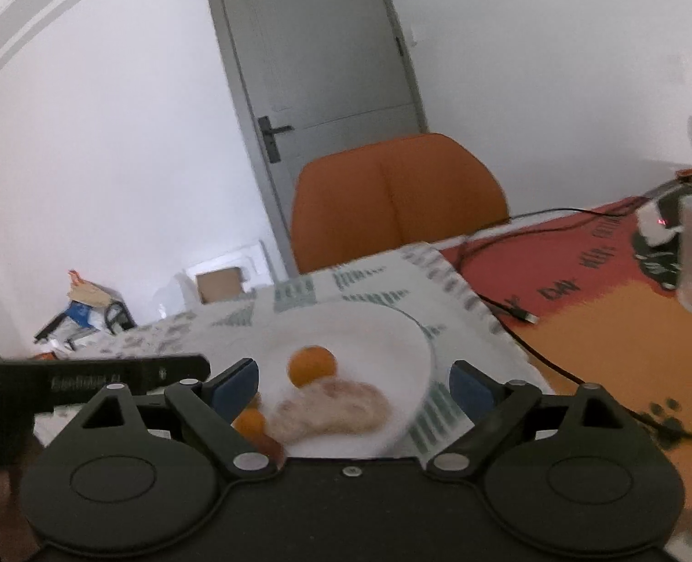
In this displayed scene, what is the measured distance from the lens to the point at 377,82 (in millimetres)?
1410

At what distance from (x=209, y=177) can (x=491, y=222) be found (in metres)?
1.34

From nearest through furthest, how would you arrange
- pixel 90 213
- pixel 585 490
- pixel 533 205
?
pixel 585 490, pixel 533 205, pixel 90 213

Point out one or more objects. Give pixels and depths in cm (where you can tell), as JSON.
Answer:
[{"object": "small orange fruit", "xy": [250, 422]}, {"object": "plate", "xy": [388, 341], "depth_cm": 25.2}]

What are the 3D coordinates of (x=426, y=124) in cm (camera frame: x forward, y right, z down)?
(145.6, 37.6, -74.0)

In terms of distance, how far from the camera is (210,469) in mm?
52

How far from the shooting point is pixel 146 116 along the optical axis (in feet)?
4.41

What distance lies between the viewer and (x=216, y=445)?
0.197 ft

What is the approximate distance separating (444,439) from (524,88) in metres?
0.95

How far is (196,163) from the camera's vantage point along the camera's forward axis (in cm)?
144.4

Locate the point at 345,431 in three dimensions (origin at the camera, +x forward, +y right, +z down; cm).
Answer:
(20.3, -0.1, 9.6)

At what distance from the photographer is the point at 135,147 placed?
4.540 feet

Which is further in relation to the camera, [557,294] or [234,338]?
[234,338]

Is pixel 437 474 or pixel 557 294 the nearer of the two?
pixel 437 474

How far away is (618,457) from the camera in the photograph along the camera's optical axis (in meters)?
0.04

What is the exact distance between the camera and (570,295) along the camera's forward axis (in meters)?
0.28

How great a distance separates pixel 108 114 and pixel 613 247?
2.03m

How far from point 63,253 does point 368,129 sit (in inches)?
71.90
